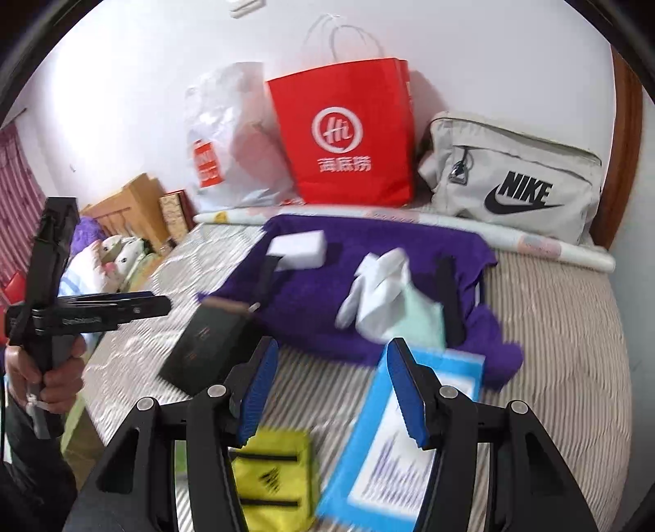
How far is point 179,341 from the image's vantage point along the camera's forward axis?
0.797 ft

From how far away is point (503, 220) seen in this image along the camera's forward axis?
320 millimetres

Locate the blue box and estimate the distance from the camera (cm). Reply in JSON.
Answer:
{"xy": [393, 442], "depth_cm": 14.9}

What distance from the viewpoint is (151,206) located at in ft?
2.60

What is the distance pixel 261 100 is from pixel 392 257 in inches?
15.89

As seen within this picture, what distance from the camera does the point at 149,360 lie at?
12.01 inches

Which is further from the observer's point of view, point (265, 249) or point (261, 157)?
point (261, 157)

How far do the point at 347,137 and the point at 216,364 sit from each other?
383 mm

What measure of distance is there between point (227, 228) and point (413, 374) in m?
0.53

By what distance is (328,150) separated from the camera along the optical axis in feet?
1.33

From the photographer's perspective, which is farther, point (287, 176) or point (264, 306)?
point (287, 176)

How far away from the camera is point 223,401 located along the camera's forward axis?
0.07 metres

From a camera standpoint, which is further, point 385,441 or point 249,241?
point 249,241

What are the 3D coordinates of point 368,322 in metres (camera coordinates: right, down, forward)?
(0.034, 0.041, 0.233)

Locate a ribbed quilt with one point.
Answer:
(553, 327)

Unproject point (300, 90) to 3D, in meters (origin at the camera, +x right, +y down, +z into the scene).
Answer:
(-0.053, -0.315, 0.333)

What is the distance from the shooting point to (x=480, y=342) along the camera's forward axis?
208 mm

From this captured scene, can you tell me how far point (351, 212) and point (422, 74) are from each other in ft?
1.02

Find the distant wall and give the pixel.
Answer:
(491, 49)

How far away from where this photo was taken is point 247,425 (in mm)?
69
